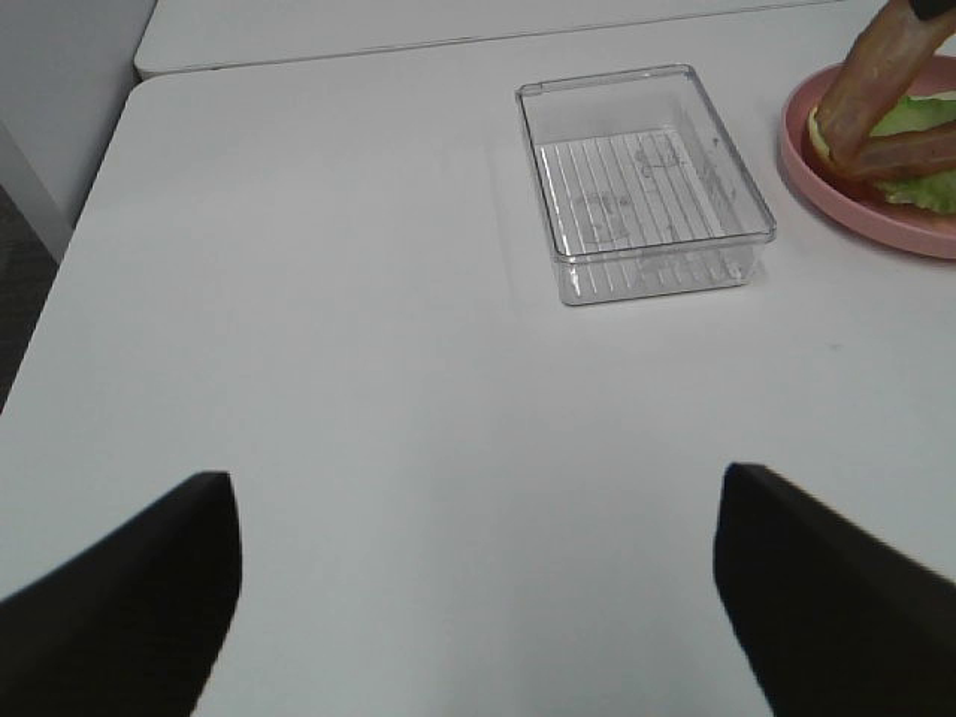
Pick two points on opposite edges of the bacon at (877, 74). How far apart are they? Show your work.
Actual size ~ 4.0 cm
Edge pixels: (849, 54), (902, 93)
Apparent size = sqrt((902 - 849)**2 + (93 - 54)**2) = 66 px
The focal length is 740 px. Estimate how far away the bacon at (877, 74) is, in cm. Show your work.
Distance = focal length * actual size / apparent size = 740 * 4.0 / 66 = 44.8 cm
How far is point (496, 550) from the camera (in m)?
0.373
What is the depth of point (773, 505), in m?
0.101
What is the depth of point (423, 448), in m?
0.415
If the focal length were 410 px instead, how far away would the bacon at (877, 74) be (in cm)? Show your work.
Distance = focal length * actual size / apparent size = 410 * 4.0 / 66 = 24.8 cm
